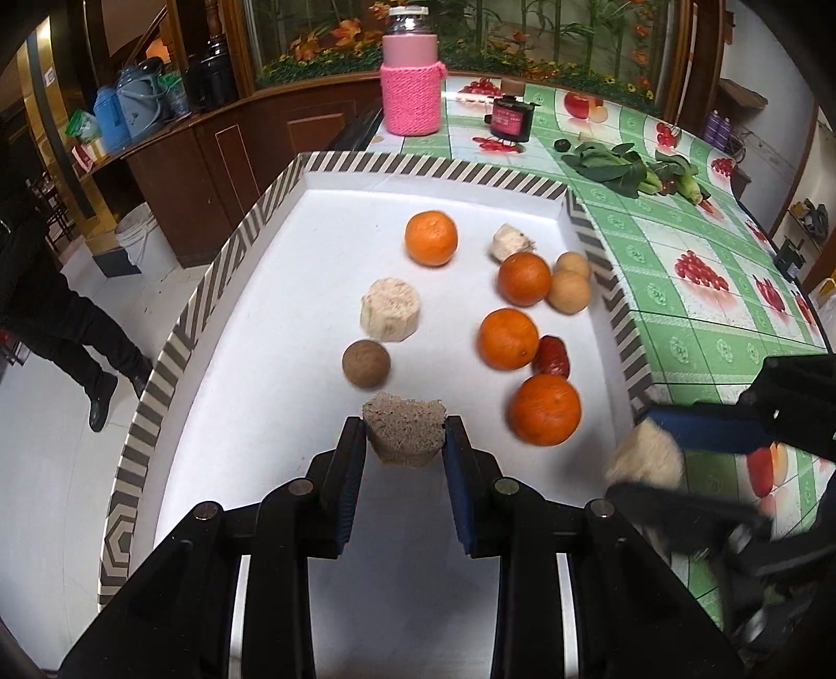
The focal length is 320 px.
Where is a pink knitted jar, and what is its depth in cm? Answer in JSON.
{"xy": [410, 84], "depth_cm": 29.6}
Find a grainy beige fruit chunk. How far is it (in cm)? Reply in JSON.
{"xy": [405, 434], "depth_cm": 11.1}
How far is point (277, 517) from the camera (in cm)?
6.5
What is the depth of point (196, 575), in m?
0.04
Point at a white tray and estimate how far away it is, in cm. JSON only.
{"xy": [272, 199], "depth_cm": 19.6}
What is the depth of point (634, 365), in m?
0.13
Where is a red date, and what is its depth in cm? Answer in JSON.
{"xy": [552, 356], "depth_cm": 14.6}
